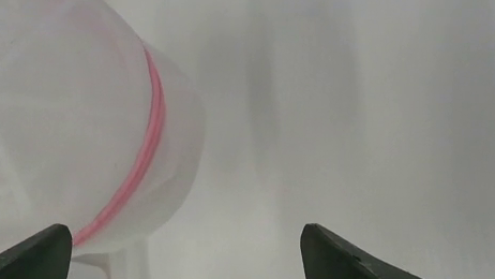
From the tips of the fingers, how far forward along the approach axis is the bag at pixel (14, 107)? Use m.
Around 0.070 m

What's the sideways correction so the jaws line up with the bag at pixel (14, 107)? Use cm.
Left by 8.1 cm

